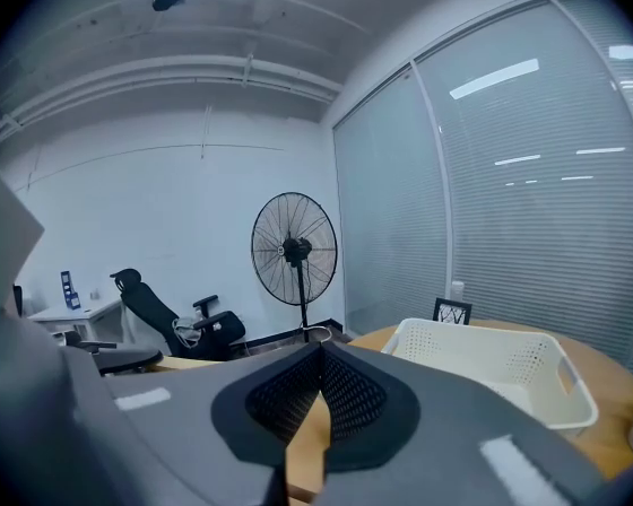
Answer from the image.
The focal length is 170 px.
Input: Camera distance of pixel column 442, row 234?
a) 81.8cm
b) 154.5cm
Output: a
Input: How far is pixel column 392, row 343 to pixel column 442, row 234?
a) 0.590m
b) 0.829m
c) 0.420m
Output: b
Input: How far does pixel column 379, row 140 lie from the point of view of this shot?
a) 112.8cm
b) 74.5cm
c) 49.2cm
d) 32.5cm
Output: a
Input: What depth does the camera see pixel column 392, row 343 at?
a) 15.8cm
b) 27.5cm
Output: b
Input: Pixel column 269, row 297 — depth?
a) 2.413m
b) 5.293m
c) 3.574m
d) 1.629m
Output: d
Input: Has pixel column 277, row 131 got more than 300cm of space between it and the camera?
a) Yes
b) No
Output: b
